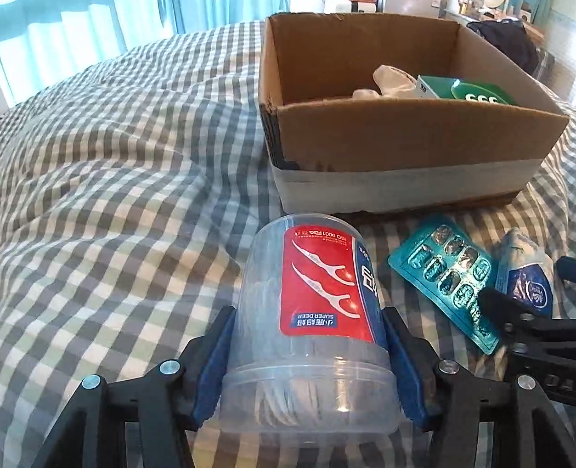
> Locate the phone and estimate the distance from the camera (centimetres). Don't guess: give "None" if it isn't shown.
None
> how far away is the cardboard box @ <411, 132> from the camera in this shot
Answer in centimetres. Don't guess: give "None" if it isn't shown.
13.0 cm.
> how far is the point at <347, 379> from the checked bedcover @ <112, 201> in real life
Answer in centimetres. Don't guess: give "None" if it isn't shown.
17.7 cm.
